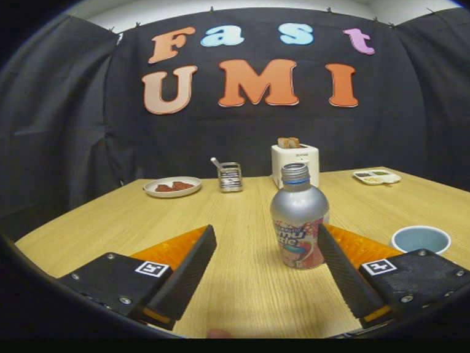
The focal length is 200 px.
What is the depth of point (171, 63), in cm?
78.0
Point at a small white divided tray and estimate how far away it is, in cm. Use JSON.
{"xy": [376, 176], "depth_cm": 64.4}
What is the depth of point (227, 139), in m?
0.83
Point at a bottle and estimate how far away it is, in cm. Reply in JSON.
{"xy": [298, 218], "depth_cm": 20.5}
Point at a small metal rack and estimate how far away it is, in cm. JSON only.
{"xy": [230, 176], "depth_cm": 63.4}
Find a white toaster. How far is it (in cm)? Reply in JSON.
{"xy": [293, 156], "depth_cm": 57.3}
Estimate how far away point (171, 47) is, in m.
0.77
